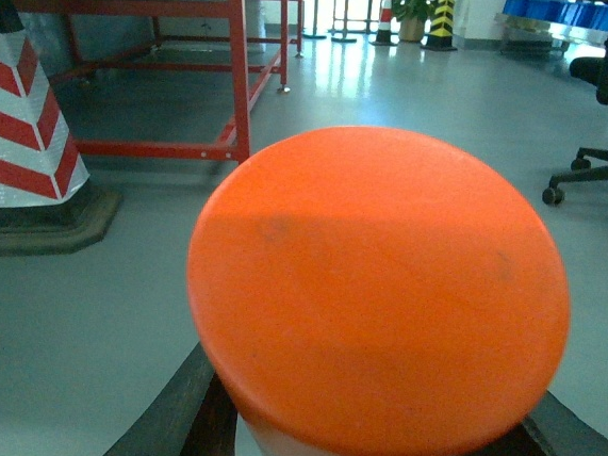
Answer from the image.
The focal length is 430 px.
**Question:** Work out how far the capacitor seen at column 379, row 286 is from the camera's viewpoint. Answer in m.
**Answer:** Roughly 0.066 meters

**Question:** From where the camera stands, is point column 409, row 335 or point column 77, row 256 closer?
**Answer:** Point column 409, row 335

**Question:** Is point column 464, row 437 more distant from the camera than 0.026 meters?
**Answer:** Yes

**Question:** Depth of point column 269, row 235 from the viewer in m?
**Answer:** Roughly 0.064 meters

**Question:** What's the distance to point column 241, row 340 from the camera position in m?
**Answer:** Roughly 0.064 meters

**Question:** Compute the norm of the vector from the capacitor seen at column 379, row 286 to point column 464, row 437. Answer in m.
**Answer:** Roughly 0.025 meters

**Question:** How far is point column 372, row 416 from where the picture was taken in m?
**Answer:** Roughly 0.063 meters

